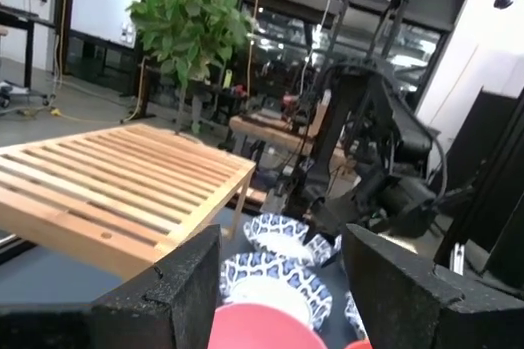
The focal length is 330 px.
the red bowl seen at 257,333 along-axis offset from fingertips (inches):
8.3
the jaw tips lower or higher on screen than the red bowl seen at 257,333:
higher
